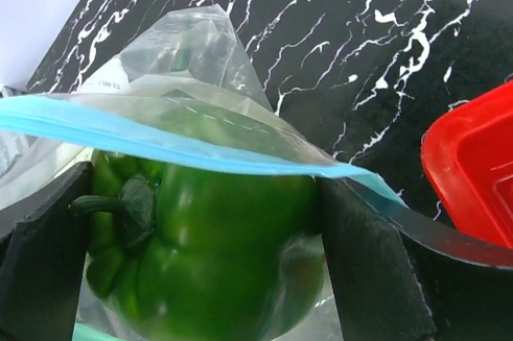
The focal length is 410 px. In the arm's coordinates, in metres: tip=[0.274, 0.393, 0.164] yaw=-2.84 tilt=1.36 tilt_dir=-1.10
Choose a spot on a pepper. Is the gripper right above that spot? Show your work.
Pepper: at (206, 257)
Going straight down, the gripper lands at: (207, 174)
Error right in the picture ≈ 0.018 m
Error up in the picture ≈ -0.032 m
Picture right, in the arm's axes = (cos(yaw), sin(yaw)) = (cos(-2.84), sin(-2.84)) = (-0.955, -0.297)
Picture up, in the arm's axes = (-sin(yaw), cos(yaw)) = (0.297, -0.955)
Move = error right × picture right + error up × picture up = 0.018 × (-0.955, -0.297) + (-0.032) × (0.297, -0.955) = (-0.027, 0.025) m
Goal = tip + move = (0.274, 0.393) + (-0.027, 0.025) = (0.247, 0.418) m
Length of the move = √((-0.027)² + 0.025²) = 0.037 m
Lined up (within 0.02 m)? 0.037 ≥ 0.02, so no
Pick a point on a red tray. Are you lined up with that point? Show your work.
Red tray: at (483, 148)
Going straight down, the gripper lands at: (207, 174)
Error right in the picture ≈ 0.083 m
Error up in the picture ≈ 0.016 m
Picture right, in the arm's axes = (cos(yaw), sin(yaw)) = (cos(-2.84), sin(-2.84)) = (-0.955, -0.297)
Picture up, in the arm's axes = (-sin(yaw), cos(yaw)) = (0.297, -0.955)
Move = error right × picture right + error up × picture up = 0.083 × (-0.955, -0.297) + 0.016 × (0.297, -0.955) = (-0.075, -0.040) m
Goal = tip + move = (0.274, 0.393) + (-0.075, -0.040) = (0.199, 0.353) m
Length of the move = √((-0.075)² + (-0.040)²) = 0.085 m
Lined up (within 0.02 m)? 0.085 ≥ 0.02, so no
